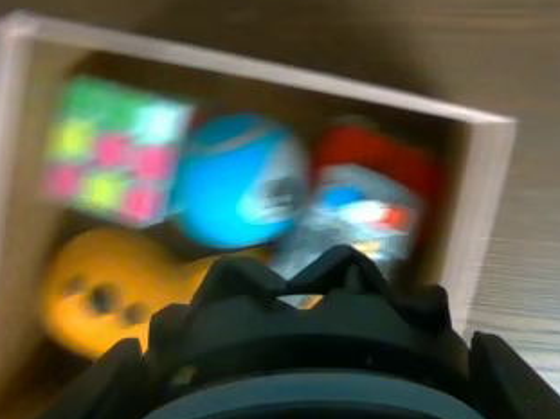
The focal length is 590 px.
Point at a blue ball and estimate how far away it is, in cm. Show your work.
Pixel: (243, 169)
Opposite edges: (177, 181), (307, 181)
Span in the image = 307 - 177 = 130 px
Actual span ≈ 5.6 cm
Depth = focal length × actual span / span in the image = 590 × 5.6 / 130 = 25.4 cm
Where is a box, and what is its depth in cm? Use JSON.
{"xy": [15, 367], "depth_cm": 28.3}
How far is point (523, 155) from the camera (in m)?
0.30
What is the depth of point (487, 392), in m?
0.07
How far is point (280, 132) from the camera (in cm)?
25.2
